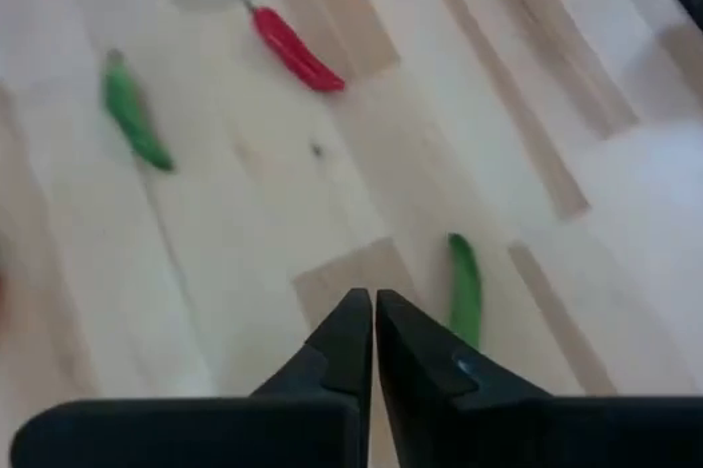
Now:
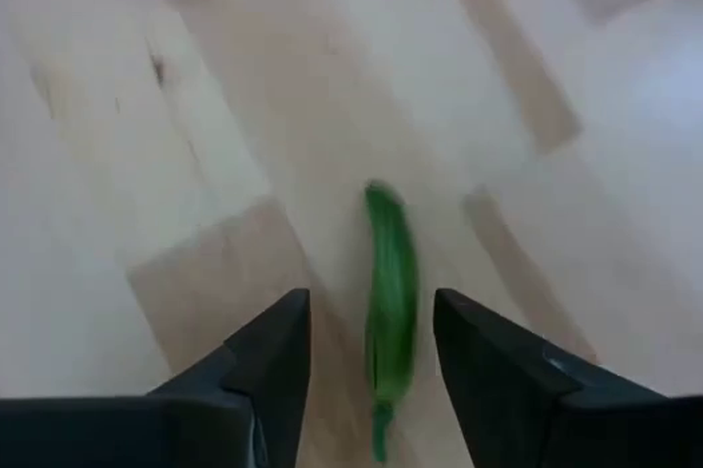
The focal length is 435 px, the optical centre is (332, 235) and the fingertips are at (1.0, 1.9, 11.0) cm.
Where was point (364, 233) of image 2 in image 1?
[447, 264]
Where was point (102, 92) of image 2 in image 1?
[280, 164]
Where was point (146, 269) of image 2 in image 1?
[304, 277]
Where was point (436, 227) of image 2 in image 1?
[491, 264]
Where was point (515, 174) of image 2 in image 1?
[544, 232]
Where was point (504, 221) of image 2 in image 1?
[537, 262]
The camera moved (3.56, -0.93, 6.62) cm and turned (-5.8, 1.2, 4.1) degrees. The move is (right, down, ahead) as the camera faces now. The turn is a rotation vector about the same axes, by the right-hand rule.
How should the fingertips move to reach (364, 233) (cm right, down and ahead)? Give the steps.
Same point in image 1: (447, 264)
Lens distortion: small
Corrected for the turn = (447, 264) rotated by (5.8, -1.2, -4.1) degrees = (437, 212)
Shift in x = 437 - 364 = 73 px
Pixels from centre = 437 - 332 = 105 px
Depth = (focal length * move right - pixels from centre * move ahead) / shift = (435 * 3.56 - 105 * 6.62) / 73 = (1548.6 - 695.1) / 73 = 853.5 / 73 = 11.7 cm
Right of the camera = (x - centre x) * depth / focal length = (364 - 332) * 11.7 / 435 = 0.9 cm
Down from the camera = (y - centre y) * depth / focal length = (233 - 235) * 11.7 / 435 = -0.1 cm
From the fingertips = (right, down, depth) - fingertips = (0.9, -0.1, 11.7) - (1.0, 1.9, 11.0) = (-0.1, -2.0, 0.7) cm
Between the fingers? maybe
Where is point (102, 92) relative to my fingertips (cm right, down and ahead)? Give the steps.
Same point in image 1: (280, 164)
Lens distortion: small
Corrected for the turn = (280, 164) rotated by (5.8, -1.2, -4.1) degrees = (263, 122)
Shift in x = 263 - 102 = 161 px
Pixels from centre = 263 - 332 = -69 px
Depth = (focal length * move right - pixels from centre * move ahead) / shift = (435 * 3.56 - (-69) * 6.62) / 161 = (1548.6 - (-456.78)) / 161 = 2005.38 / 161 = 12.5 cm
Right of the camera = (x - centre x) * depth / focal length = (102 - 332) * 12.5 / 435 = -6.6 cm
Down from the camera = (y - centre y) * depth / focal length = (92 - 235) * 12.5 / 435 = -4.1 cm
From the fingertips = (right, down, depth) - fingertips = (-6.6, -4.1, 12.5) - (1.0, 1.9, 11.0) = (-7.6, -6.0, 1.5) cm
Between the fingers? no
